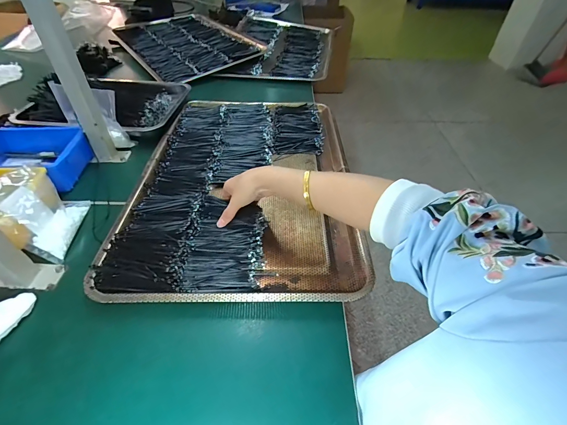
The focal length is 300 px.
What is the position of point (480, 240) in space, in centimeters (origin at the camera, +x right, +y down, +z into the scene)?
(16.1, 2.3, 24.6)

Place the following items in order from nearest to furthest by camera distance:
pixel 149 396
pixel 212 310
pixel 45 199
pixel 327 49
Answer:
pixel 149 396, pixel 212 310, pixel 45 199, pixel 327 49

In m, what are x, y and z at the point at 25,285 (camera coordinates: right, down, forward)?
(-0.359, 0.102, 0.420)

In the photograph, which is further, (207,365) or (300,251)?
(300,251)

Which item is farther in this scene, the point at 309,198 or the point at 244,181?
the point at 244,181

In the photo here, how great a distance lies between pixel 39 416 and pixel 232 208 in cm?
31.6

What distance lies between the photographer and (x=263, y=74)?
0.949 meters

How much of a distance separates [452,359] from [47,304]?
47.1cm

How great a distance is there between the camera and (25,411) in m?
0.318

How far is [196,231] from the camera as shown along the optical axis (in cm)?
46.9

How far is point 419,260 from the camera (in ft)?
0.904

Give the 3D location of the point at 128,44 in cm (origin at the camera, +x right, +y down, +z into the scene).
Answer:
(-54.2, -58.5, 105.3)

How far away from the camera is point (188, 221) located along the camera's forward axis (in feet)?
1.584

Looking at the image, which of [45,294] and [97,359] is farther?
[45,294]

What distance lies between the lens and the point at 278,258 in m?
0.450

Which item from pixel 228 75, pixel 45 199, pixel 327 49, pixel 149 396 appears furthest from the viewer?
pixel 327 49

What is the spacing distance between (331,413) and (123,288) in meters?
0.295

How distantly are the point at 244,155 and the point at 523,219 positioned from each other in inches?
18.96

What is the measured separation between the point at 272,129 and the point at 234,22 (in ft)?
2.728

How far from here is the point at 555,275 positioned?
188mm

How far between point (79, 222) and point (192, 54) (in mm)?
758

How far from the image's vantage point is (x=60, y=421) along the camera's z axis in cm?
31.2

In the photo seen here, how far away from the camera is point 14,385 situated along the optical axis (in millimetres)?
335
